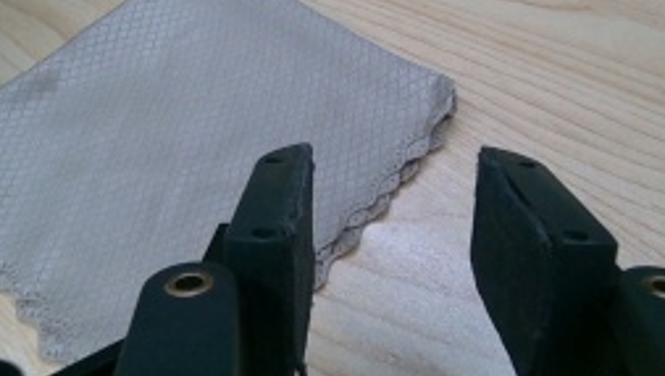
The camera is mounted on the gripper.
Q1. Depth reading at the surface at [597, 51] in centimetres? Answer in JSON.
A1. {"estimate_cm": 18}

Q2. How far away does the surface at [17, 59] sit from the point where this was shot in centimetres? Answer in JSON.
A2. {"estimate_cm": 21}

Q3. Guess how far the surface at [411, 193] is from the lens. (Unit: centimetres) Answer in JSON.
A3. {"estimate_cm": 16}

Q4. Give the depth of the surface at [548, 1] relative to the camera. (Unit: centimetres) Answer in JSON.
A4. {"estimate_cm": 20}

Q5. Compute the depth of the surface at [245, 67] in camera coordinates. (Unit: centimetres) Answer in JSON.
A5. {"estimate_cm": 19}

